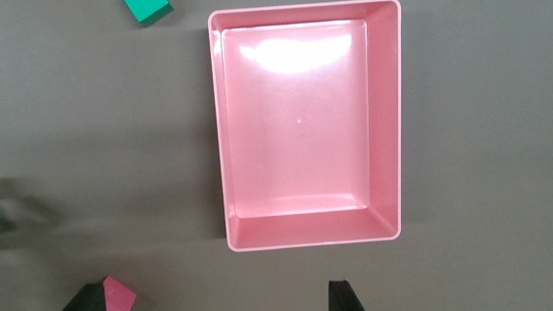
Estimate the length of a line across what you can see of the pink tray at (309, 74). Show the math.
True span ≈ 32.5 cm
Edge pixels: (303, 5), (321, 244)
Apparent span = sqrt((321 - 303)^2 + (244 - 5)^2) = 240 px
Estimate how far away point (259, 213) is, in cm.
62.2
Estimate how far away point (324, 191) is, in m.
0.615
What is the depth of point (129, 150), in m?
0.600
